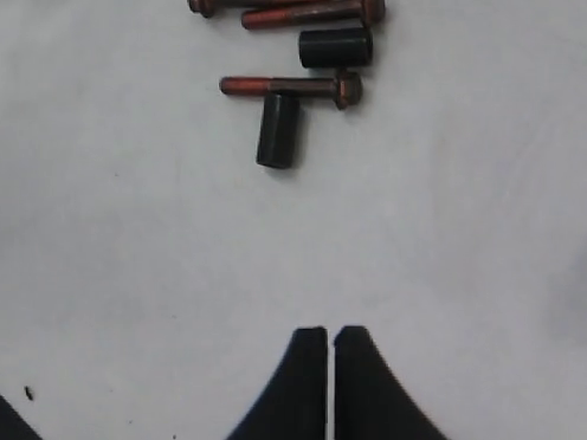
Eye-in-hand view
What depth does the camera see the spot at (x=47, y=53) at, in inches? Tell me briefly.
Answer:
Depth: 13.1 inches.
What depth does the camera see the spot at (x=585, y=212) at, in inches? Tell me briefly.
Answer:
Depth: 9.6 inches.
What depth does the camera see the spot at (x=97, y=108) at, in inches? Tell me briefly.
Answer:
Depth: 12.7 inches.
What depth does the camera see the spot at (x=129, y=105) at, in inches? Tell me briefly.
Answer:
Depth: 12.4 inches.
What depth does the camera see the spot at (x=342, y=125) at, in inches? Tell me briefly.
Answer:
Depth: 11.0 inches.
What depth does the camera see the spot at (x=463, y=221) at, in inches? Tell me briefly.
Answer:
Depth: 10.2 inches.
